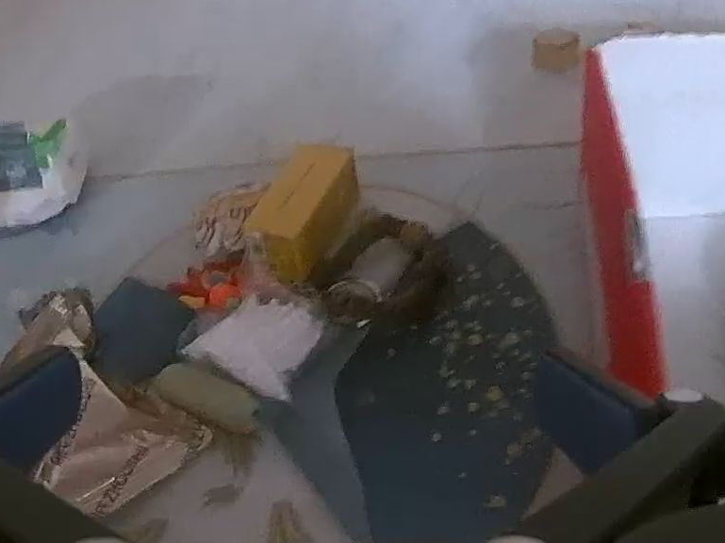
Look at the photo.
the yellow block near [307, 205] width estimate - 4.3 cm
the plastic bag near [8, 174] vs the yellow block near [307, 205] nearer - The yellow block
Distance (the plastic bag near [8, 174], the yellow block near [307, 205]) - 21.8 cm
